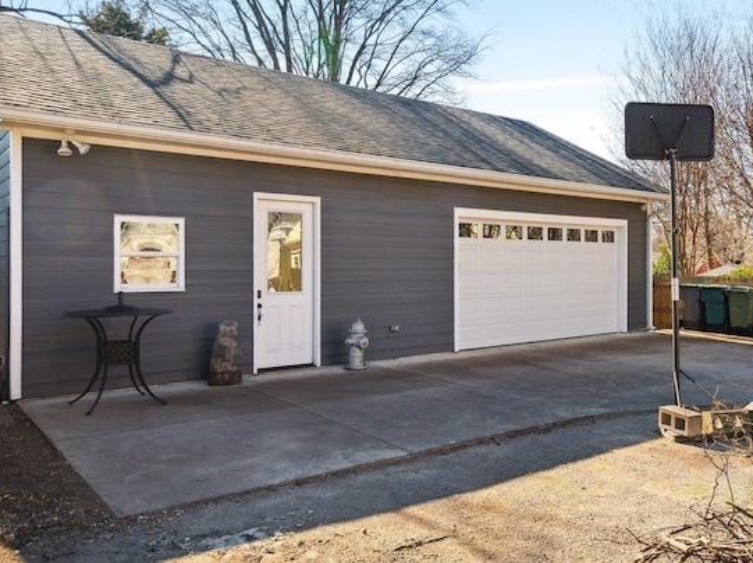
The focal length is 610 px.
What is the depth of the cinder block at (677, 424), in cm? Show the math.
Edge pixels: (657, 421), (703, 421)
Physical size ≈ 35.4 cm
Size in the image = 703 − 657 = 46 px
Distance from the camera = focal length × physical size ÷ size in the image = 610 × 35.4 ÷ 46 = 469.4 cm
